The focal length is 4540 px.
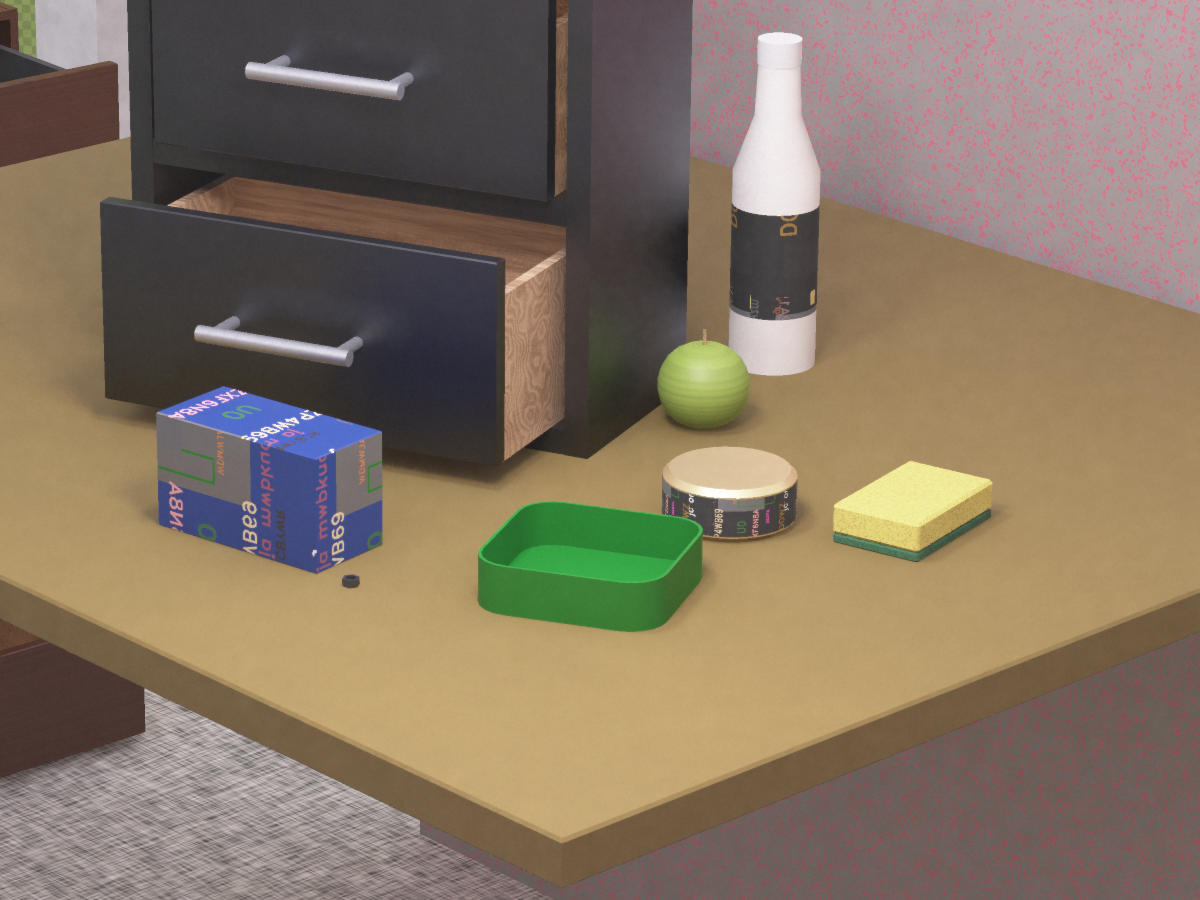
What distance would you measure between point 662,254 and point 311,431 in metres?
0.34

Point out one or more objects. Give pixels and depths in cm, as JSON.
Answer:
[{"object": "tray", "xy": [590, 566], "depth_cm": 278.0}, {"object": "sponge", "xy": [912, 511], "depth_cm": 281.1}]

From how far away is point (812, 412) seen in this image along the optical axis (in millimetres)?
3052

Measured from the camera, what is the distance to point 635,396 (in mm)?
3021

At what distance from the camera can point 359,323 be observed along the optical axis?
9.531ft

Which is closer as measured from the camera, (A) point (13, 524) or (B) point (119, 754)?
(A) point (13, 524)

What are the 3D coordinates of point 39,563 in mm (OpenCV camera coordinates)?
(-343, 70, 2782)

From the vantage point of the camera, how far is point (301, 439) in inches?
109.24

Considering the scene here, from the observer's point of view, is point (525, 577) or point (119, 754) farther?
point (119, 754)

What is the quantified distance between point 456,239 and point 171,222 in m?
0.21

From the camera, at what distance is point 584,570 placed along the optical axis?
277.4 cm

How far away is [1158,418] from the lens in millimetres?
3049

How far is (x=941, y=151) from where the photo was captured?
3.43m

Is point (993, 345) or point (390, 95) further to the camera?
point (993, 345)

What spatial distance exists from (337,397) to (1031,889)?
2.885 ft

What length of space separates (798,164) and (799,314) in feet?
0.35

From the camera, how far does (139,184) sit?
3044 millimetres

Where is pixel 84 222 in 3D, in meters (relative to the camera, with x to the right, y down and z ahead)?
(-0.389, -0.172, 3.427)
